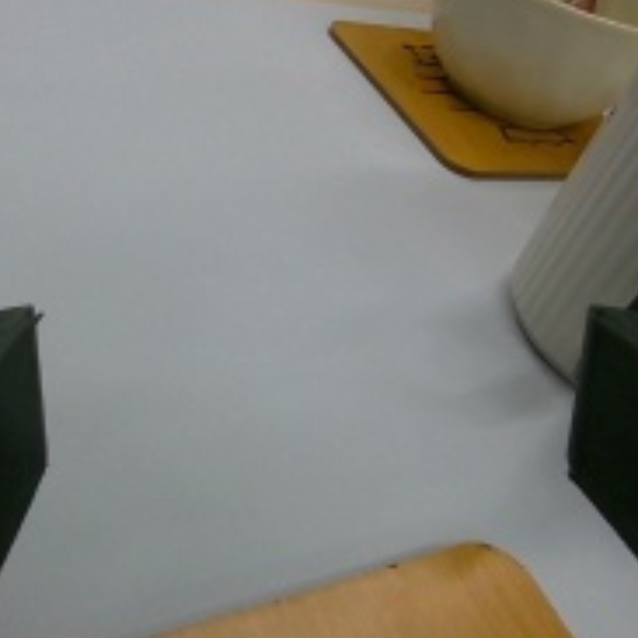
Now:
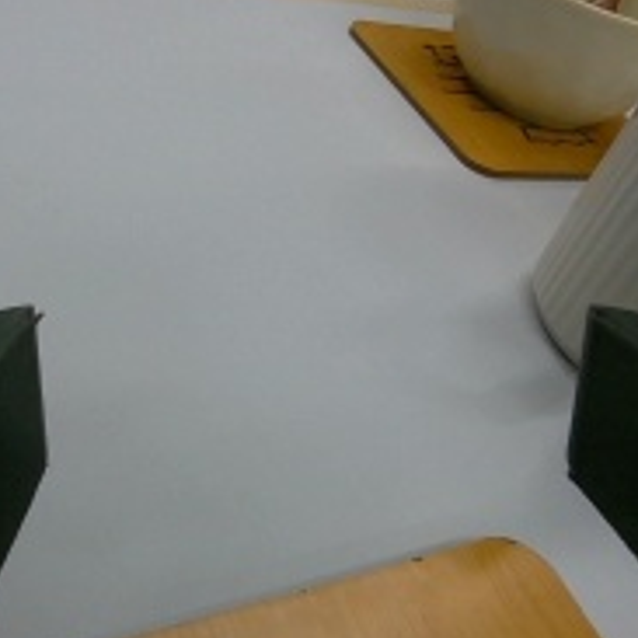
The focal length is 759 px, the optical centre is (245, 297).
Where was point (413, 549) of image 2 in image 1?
[389, 554]
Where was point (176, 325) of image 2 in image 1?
[151, 331]
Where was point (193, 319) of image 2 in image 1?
[169, 324]
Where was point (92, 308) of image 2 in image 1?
[66, 314]
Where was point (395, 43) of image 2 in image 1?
[375, 43]
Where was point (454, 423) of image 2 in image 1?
[432, 427]
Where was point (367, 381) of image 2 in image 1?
[345, 385]
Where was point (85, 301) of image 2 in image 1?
[59, 307]
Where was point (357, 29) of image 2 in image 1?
[336, 30]
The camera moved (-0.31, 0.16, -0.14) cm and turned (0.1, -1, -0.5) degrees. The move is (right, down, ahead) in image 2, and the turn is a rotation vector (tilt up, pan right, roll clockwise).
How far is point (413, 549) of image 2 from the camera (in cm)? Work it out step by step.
Same point in image 1: (389, 554)
Lens distortion: small
Without the rotation = (389, 554) rotated by (-0.1, 1, 0.5) degrees = (401, 558)
Disparity in x = 401 − 413 = -12 px
Pixels from centre = 401 − 245 = 156 px
Depth = (focal length × move right − pixels from centre × move ahead) ÷ disparity = (759 × (-0.31) − 156 × (-0.14)) ÷ (-12) = (-235.29 − (-21.84)) ÷ (-12) = -213.45 ÷ (-12) = 17.8 cm
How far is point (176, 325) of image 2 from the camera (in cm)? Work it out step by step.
Same point in image 1: (151, 331)
Lens distortion: small
Without the rotation = (151, 331) rotated by (-0.1, 1, 0.5) degrees = (164, 331)
Disparity in x = 164 − 176 = -12 px
Pixels from centre = 164 − 245 = -81 px
Depth = (focal length × move right − pixels from centre × move ahead) ÷ disparity = (759 × (-0.31) − (-81) × (-0.14)) ÷ (-12) = (-235.29 − 11.34) ÷ (-12) = -246.63 ÷ (-12) = 20.6 cm
